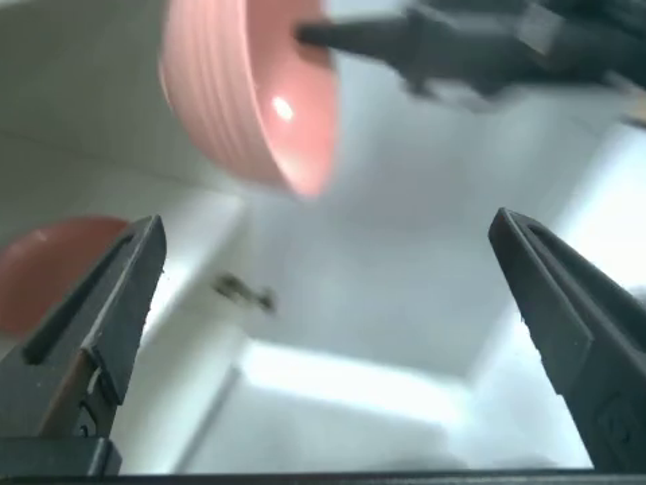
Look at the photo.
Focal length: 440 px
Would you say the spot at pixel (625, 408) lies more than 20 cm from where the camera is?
No.

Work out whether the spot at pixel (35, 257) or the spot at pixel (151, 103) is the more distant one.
The spot at pixel (151, 103).

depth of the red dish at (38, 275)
Roughly 46.2 cm.

